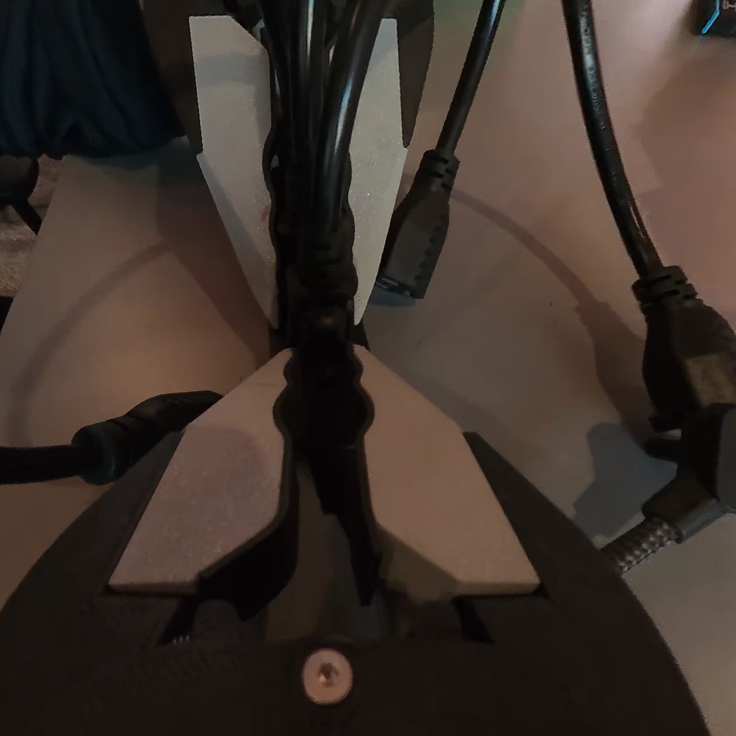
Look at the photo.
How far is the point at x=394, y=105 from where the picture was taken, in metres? About 0.154 metres.
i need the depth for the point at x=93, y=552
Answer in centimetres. About 6.2 centimetres.
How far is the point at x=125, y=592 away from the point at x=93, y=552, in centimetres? About 1.0 centimetres.
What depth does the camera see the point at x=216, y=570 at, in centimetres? About 6.2 centimetres.
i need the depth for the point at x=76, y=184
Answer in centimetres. About 24.6 centimetres.
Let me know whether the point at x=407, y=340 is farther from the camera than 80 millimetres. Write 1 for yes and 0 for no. 1
